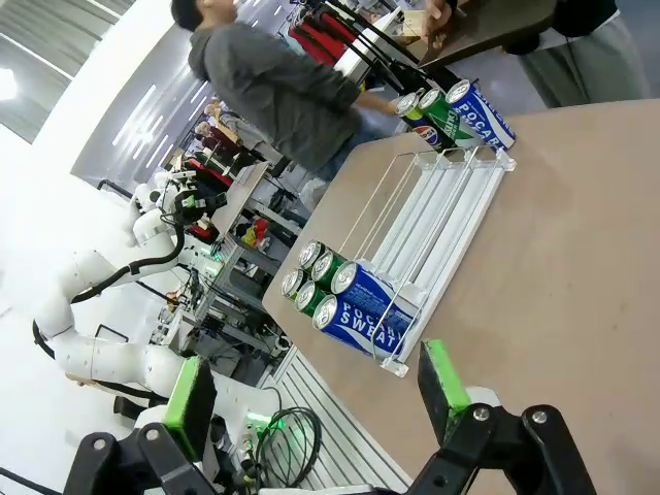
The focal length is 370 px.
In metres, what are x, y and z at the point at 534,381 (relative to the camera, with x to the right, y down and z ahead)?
(0.219, 0.134, 0.346)

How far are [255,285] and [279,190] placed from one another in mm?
1701

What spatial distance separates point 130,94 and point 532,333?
175.34 inches

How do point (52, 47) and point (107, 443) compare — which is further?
point (52, 47)

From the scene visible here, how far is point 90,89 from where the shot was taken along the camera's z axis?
122.35 inches

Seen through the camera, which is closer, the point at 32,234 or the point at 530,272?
the point at 530,272

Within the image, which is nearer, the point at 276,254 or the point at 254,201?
the point at 254,201

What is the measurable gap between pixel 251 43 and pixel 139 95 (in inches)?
135.47

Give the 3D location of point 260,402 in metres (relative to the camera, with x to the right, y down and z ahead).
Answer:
(-0.196, 0.410, 0.982)

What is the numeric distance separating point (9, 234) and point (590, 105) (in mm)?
4321

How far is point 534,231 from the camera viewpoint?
446 mm

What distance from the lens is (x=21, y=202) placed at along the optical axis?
2.872m

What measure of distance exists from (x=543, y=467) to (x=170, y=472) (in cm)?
9.9

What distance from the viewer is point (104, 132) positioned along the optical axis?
11.506 ft

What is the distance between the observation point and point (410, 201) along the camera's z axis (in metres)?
0.721

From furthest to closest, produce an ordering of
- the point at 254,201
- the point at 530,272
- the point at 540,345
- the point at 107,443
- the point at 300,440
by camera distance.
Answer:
the point at 254,201, the point at 300,440, the point at 530,272, the point at 540,345, the point at 107,443

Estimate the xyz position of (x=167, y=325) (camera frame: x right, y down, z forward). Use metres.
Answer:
(-1.226, 0.523, 2.609)

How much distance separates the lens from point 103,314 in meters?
2.396

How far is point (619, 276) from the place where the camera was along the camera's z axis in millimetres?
316

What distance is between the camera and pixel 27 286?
9.367 feet

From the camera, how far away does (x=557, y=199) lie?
43.6 centimetres

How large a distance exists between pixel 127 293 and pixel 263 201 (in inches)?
82.58

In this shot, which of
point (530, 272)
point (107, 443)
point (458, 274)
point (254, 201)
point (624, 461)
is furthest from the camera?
point (254, 201)
